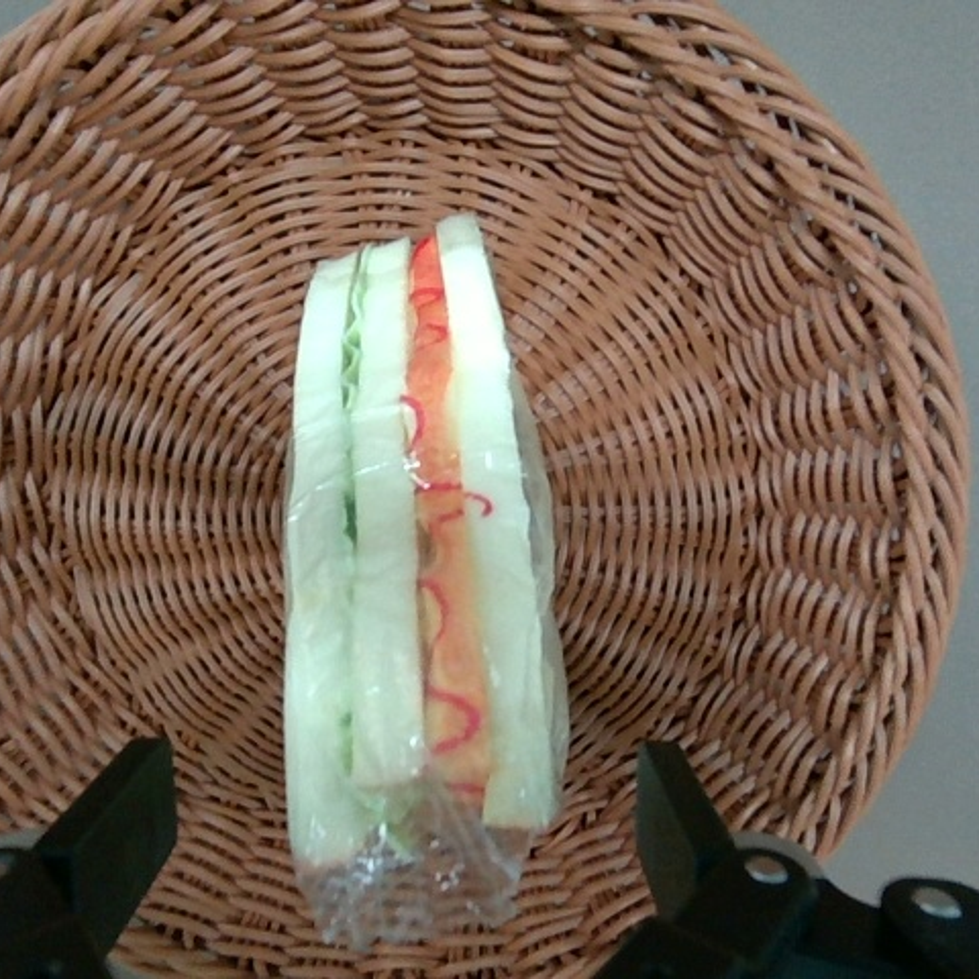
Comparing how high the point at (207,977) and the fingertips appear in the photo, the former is lower.
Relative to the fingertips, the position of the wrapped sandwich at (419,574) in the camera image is higher.
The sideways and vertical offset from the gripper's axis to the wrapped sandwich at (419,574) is 2 millimeters to the right and 41 millimeters up.
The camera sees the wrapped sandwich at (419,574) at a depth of 148 millimeters.
